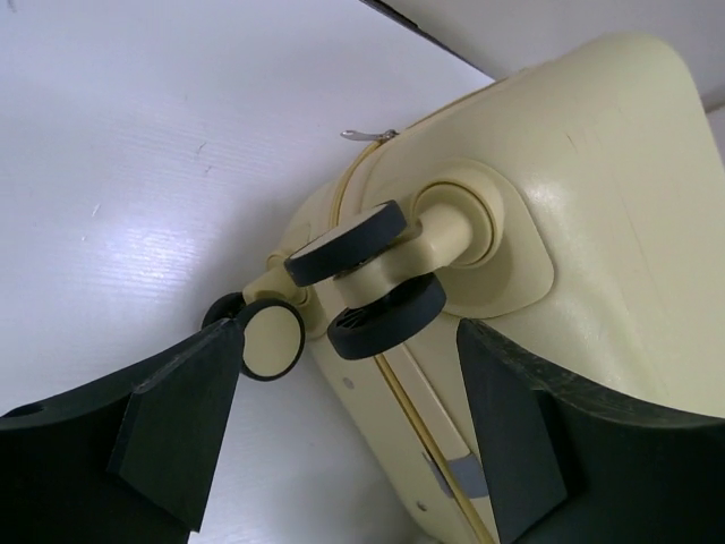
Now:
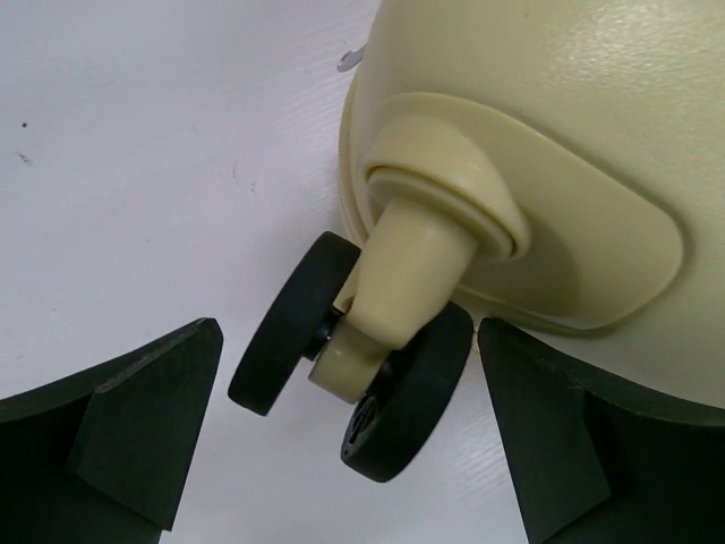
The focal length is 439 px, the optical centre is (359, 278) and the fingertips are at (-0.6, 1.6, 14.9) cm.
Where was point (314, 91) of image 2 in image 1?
[285, 139]
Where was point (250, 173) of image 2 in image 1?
[211, 158]
